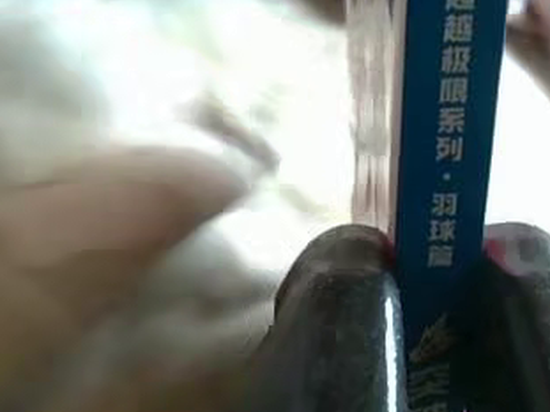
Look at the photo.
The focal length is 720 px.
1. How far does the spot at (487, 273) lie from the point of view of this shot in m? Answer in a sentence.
From the look of it, the spot at (487, 273) is 0.079 m from the camera.
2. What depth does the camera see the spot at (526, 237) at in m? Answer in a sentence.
The range from the camera to the spot at (526, 237) is 0.081 m.
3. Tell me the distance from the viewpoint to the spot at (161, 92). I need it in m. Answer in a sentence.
From the look of it, the spot at (161, 92) is 0.195 m from the camera.
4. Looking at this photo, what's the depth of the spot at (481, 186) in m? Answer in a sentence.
In camera coordinates, the spot at (481, 186) has a depth of 0.077 m.
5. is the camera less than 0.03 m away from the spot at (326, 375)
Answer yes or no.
no
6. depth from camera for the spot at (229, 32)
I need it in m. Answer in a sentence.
The spot at (229, 32) has a depth from the camera of 0.235 m.
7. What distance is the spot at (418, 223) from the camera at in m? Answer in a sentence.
The z-distance from the camera to the spot at (418, 223) is 0.079 m.
